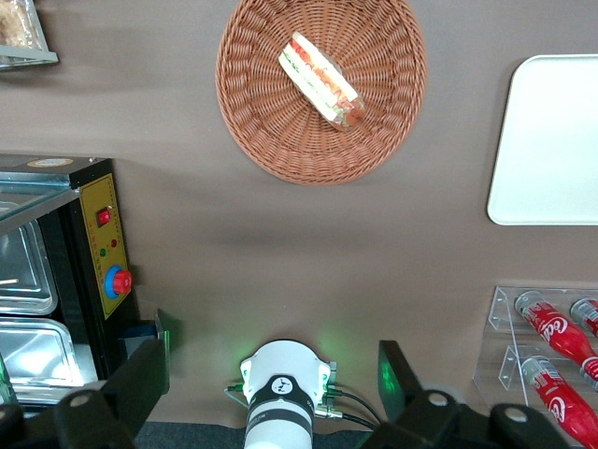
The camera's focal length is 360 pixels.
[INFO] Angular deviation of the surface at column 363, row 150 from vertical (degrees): 41
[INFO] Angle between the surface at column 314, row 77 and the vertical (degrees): 47
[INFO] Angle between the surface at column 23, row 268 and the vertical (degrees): 87
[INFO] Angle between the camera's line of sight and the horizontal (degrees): 68
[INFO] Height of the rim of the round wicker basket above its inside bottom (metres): 0.049
